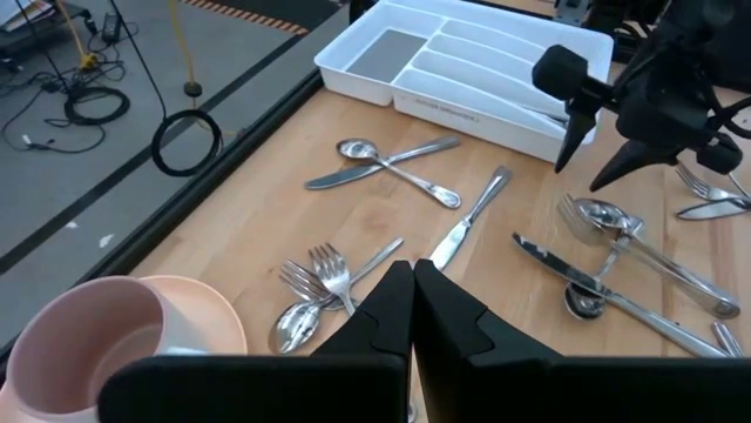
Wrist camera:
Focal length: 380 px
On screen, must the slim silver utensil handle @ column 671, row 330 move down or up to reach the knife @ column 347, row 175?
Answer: Up
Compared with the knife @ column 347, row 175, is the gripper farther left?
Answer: No
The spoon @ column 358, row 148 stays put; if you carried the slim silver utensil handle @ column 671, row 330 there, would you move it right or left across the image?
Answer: Left
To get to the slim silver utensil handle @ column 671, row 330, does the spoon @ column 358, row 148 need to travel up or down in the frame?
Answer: Down
